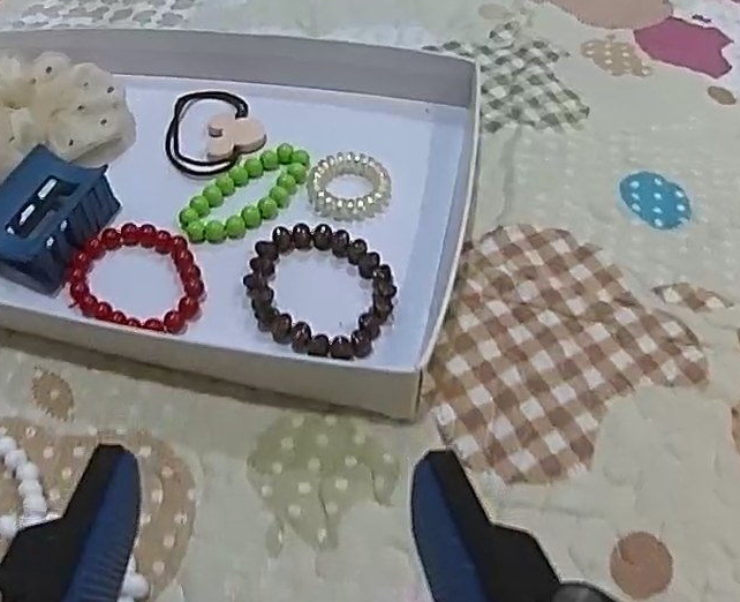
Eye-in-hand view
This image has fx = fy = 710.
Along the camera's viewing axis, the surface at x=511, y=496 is 25.3 centimeters out.
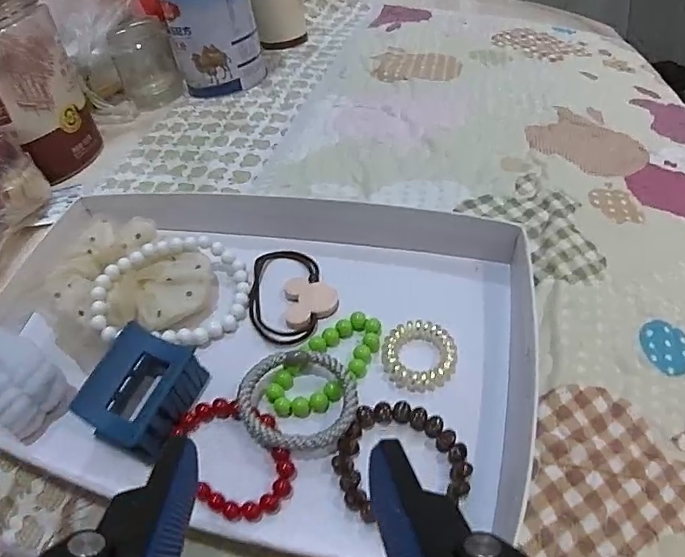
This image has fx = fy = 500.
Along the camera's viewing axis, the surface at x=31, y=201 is 38.7 centimeters out.
